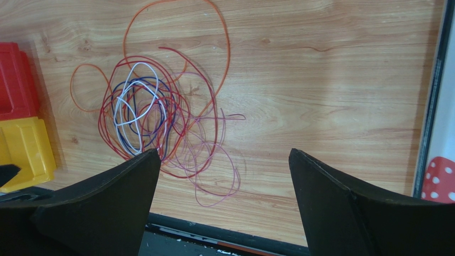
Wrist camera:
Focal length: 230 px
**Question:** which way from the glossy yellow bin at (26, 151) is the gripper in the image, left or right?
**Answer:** right

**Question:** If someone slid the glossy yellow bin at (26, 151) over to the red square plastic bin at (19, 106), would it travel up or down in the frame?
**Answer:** up

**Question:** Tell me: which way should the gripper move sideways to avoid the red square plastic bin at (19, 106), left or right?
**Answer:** right

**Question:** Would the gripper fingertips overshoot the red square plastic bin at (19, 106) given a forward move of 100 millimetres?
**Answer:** No

